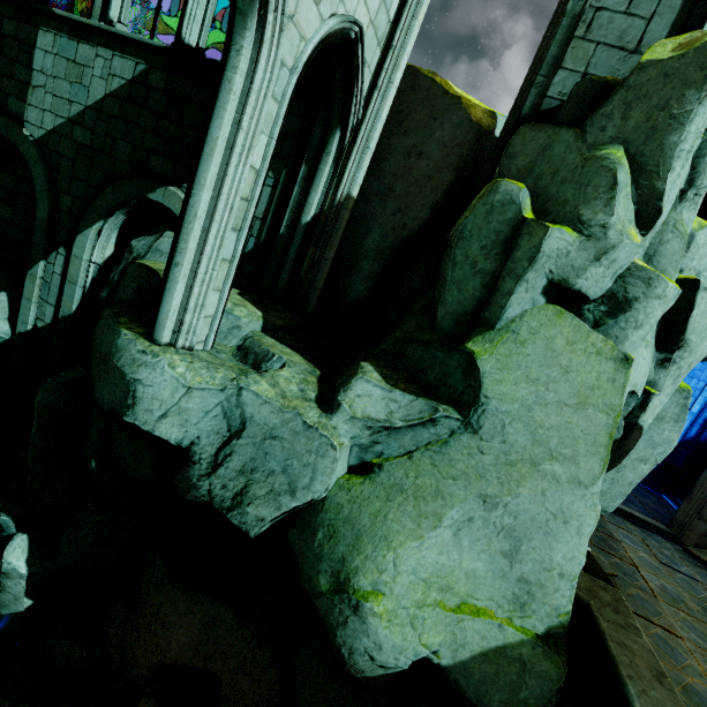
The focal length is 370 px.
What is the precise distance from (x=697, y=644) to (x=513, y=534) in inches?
220

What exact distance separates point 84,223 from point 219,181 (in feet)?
21.2

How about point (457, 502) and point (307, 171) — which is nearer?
point (457, 502)

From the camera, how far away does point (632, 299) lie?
175 inches

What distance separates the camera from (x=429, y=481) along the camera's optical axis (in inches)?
172

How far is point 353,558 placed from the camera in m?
4.21

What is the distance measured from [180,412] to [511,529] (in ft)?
13.9

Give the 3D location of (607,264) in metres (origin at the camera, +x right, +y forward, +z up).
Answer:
(3.02, 4.37, 1.05)

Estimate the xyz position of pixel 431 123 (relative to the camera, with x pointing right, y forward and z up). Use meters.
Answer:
(1.58, 7.44, 4.63)

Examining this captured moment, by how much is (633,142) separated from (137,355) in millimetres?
6631

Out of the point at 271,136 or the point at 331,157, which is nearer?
the point at 271,136

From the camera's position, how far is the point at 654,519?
10.9 m

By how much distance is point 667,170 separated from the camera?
4270 millimetres

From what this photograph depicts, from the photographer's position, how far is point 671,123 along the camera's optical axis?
418 cm

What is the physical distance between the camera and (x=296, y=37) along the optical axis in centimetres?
446

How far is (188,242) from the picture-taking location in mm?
4551

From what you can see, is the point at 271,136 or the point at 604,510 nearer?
the point at 271,136

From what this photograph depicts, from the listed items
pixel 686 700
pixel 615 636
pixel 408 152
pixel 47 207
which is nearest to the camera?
pixel 615 636

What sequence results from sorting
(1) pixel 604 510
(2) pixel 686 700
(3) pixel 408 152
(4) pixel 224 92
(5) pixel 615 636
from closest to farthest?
(4) pixel 224 92
(5) pixel 615 636
(2) pixel 686 700
(3) pixel 408 152
(1) pixel 604 510

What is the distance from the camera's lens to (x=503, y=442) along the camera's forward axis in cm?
428

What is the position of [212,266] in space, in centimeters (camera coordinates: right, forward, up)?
(-183, 481, 112)

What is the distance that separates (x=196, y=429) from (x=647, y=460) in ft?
29.2

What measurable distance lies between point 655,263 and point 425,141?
475cm
